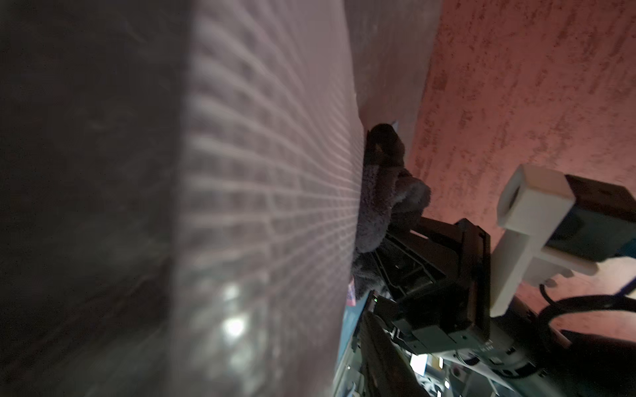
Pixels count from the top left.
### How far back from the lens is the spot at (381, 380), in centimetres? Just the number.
7.5

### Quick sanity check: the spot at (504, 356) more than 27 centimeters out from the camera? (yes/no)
no

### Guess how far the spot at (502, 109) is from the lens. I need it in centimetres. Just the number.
50.4

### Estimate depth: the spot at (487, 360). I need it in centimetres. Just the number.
18.1

